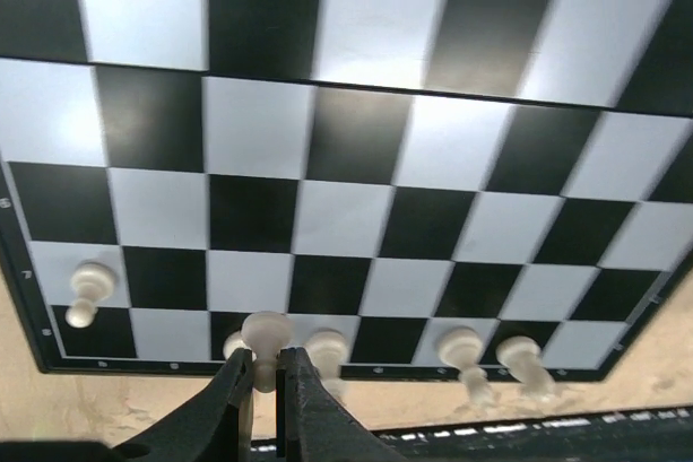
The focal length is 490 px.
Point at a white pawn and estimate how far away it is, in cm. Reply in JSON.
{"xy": [94, 279], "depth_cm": 18.0}
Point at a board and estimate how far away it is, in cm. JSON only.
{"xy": [397, 170], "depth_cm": 16.2}
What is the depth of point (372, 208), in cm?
17.2
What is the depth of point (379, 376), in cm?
23.5
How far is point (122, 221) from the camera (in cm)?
16.9
